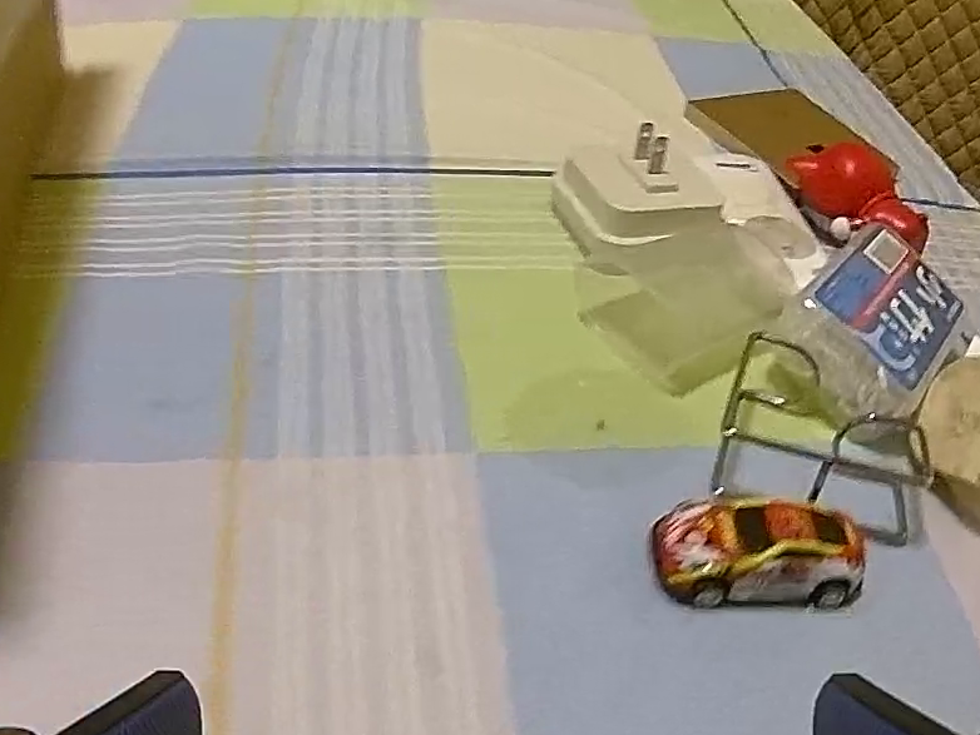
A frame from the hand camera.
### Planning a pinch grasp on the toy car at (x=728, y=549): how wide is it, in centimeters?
3 cm.

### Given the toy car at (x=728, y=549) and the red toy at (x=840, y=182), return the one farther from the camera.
The red toy.

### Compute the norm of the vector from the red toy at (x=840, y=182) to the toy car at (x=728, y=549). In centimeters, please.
22 cm.

